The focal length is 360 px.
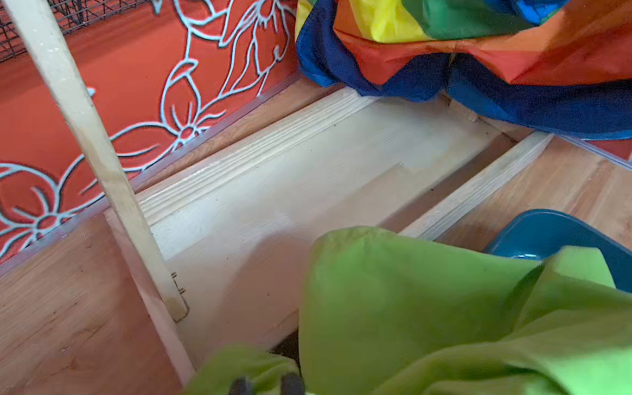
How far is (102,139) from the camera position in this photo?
0.648 ft

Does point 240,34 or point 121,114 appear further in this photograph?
point 240,34

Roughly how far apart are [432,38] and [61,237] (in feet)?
1.71

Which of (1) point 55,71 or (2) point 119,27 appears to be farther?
(2) point 119,27

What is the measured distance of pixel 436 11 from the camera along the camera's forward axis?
0.42m

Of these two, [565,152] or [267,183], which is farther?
[565,152]

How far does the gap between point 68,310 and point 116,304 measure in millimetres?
54

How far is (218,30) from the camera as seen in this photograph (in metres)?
0.50

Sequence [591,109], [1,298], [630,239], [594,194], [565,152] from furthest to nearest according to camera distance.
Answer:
[565,152], [594,194], [630,239], [591,109], [1,298]

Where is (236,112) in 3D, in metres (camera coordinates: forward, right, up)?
(0.610, -0.140, 0.138)

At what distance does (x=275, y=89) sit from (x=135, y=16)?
0.30 m

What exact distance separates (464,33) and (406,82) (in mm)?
127

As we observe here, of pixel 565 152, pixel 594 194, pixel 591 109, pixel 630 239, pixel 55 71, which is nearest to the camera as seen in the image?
pixel 55 71

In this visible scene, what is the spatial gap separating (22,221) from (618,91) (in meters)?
0.69

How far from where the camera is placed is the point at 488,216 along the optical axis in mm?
505

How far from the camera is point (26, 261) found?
1.317ft

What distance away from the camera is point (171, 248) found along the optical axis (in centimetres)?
42.6

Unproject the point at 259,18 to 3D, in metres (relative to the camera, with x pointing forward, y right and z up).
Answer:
(0.549, -0.090, 0.260)

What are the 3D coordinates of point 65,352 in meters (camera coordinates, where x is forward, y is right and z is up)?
(0.349, -0.261, -0.152)

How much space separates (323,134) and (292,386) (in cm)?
49.2

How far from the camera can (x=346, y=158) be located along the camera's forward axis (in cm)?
53.9

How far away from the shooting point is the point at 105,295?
0.39 meters

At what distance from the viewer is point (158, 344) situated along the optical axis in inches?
14.41
